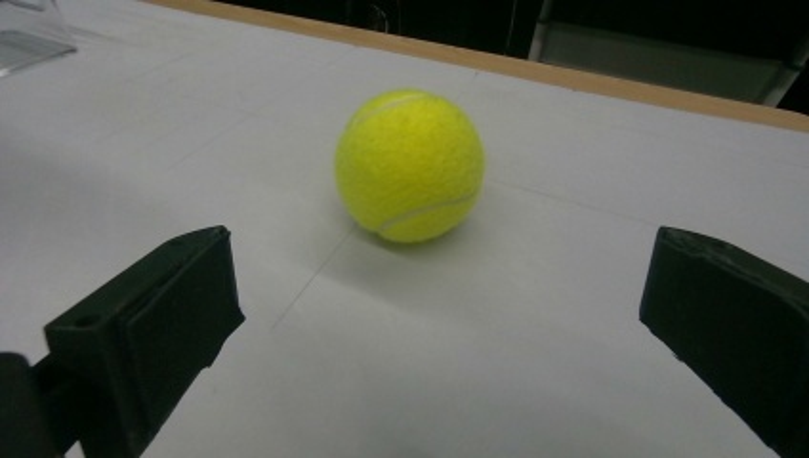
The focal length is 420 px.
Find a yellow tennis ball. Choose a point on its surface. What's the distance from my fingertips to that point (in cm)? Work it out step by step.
Where the fingertips would meet: at (436, 252), depth ≈ 11.2 cm
Yellow tennis ball: at (409, 157), depth ≈ 15.7 cm
Ahead = object depth − fingertip depth = 15.7 − 11.2 = 4.5 cm
Right of the fingertips ≈ -0.7 cm
Down from the fingertips ≈ -3.3 cm
Distance = √(ahead² + right² + down²) = √(4.5² + (-0.7)² + (-3.3)²) = 5.6 cm
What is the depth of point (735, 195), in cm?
24.1
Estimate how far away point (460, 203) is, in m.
0.173
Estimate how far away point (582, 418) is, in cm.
14.3
